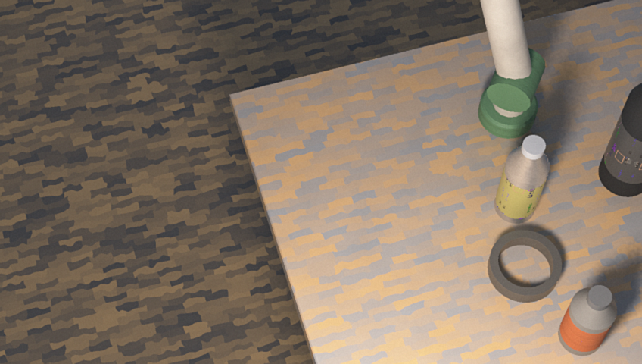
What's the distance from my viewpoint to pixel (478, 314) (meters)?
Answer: 1.77 m from the camera.
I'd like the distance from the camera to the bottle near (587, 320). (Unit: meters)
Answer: That's 1.66 m.
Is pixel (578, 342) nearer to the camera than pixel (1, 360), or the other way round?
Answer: Pixel (578, 342) is nearer.
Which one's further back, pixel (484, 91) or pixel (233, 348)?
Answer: Farther: pixel (233, 348)
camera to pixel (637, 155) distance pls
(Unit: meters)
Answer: It's 1.76 m away.
